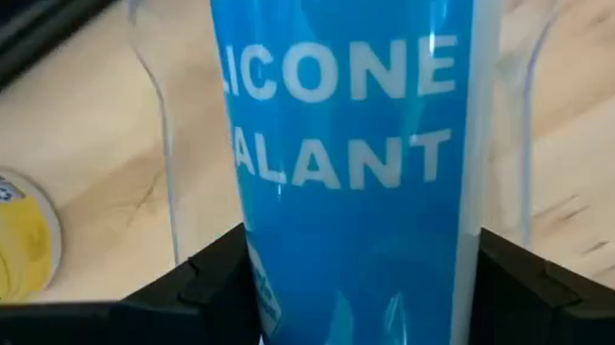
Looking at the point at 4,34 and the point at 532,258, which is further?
the point at 4,34

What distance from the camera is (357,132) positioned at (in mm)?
71

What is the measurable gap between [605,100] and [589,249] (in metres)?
0.096

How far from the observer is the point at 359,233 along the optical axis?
7.7 cm

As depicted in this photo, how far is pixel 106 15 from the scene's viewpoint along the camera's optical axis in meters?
0.278

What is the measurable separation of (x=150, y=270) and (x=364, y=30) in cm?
28.1

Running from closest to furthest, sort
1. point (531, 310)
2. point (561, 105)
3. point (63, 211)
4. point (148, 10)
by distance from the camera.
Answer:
point (531, 310) < point (561, 105) < point (148, 10) < point (63, 211)

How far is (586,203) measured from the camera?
0.803 feet

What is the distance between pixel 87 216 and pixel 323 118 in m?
0.287

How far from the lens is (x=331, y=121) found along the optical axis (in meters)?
0.071

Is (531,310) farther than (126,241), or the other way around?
(126,241)

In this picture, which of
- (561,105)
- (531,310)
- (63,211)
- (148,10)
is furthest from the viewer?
(63,211)

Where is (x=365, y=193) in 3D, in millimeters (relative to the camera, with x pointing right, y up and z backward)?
(11, -4, -75)

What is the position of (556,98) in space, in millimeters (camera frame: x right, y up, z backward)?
(158, 47, -240)

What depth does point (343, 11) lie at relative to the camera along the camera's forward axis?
65mm

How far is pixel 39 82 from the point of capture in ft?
0.959

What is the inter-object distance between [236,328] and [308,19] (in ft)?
0.188

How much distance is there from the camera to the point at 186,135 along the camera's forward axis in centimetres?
28.0

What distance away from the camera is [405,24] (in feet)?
0.215

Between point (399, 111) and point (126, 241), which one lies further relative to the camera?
point (126, 241)

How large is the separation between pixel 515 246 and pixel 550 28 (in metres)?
0.217

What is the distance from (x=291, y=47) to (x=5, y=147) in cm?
32.7

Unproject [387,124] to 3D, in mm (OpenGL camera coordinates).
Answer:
(15, 9, -71)
